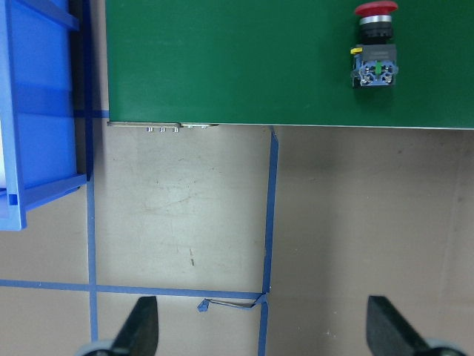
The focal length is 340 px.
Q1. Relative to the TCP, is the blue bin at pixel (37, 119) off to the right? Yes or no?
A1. no

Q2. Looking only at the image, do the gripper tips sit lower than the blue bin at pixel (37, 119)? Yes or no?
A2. yes

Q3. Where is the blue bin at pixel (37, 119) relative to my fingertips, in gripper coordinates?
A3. 22.4 cm to the left / 9.7 cm up / 20.8 cm forward

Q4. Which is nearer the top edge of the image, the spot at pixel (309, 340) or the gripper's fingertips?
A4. the gripper's fingertips

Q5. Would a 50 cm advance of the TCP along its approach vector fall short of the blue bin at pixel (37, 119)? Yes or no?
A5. no

